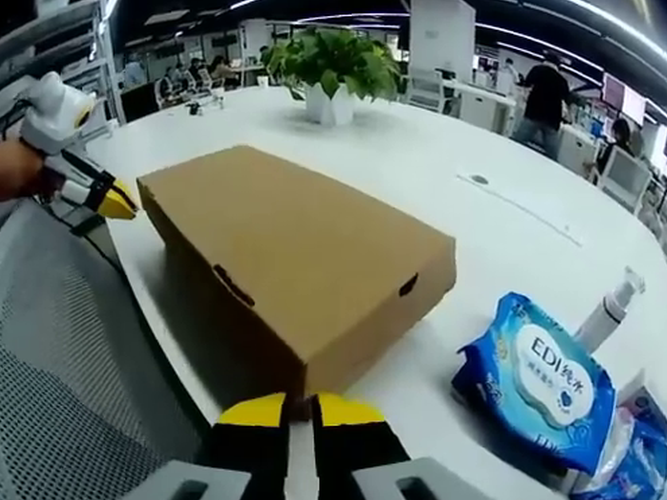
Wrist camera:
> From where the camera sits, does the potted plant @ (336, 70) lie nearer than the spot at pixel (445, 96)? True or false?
True.
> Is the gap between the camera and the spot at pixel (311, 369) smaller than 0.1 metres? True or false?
False.
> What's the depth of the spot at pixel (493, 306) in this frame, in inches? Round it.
Around 11 inches.
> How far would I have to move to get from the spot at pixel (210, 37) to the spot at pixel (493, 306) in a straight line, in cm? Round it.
Around 733 centimetres.
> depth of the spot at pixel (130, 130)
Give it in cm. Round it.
Around 102 centimetres.
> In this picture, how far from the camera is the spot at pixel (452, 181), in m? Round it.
Around 0.51 metres.
